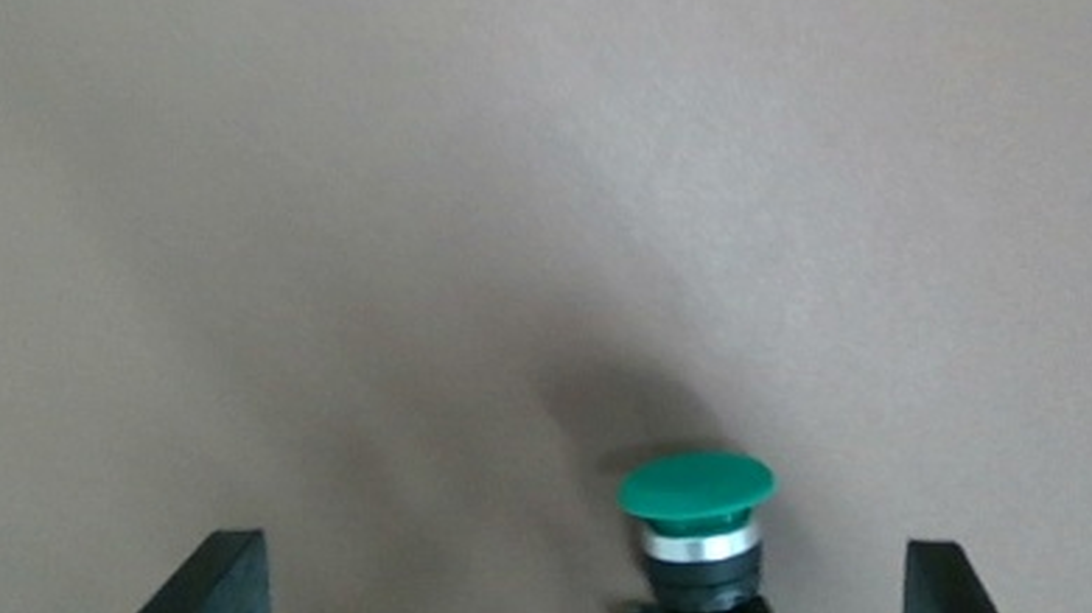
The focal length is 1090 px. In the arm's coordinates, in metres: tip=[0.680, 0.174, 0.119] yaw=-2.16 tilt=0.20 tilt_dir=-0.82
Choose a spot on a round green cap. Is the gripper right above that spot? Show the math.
Round green cap: pixel (695, 491)
Spot straight below the gripper: (602, 436)
Offset right in the picture ≈ 0.022 m
Offset up in the picture ≈ -0.008 m
Picture right, in the arm's axes = (cos(yaw), sin(yaw)) = (cos(-2.16), sin(-2.16)) = (-0.556, -0.831)
Picture up, in the arm's axes = (-sin(yaw), cos(yaw)) = (0.831, -0.556)
Move = offset right × picture right + offset up × picture up = 0.022 × (-0.556, -0.831) + (-0.008) × (0.831, -0.556) = (-0.019, -0.014) m
New position = tip + move = (0.680, 0.174) + (-0.019, -0.014) = (0.661, 0.160) m
Distance to move = √((-0.019)² + (-0.014)²) = 0.024 m
Lined up (within 0.02 m)? 0.024 ≥ 0.02, so no
